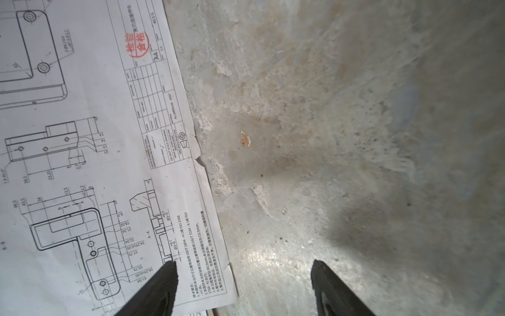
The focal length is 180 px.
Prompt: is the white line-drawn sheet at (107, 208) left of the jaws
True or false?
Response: True.

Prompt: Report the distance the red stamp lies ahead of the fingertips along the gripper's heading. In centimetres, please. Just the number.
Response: 12.5

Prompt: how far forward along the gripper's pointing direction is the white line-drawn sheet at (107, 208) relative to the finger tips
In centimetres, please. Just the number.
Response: 6.5

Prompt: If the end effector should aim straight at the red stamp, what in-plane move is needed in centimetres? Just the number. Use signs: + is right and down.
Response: -9.0, -11.2

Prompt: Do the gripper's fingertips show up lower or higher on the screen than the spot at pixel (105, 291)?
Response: Higher.

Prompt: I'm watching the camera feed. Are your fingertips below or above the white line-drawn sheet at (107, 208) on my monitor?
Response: Below.

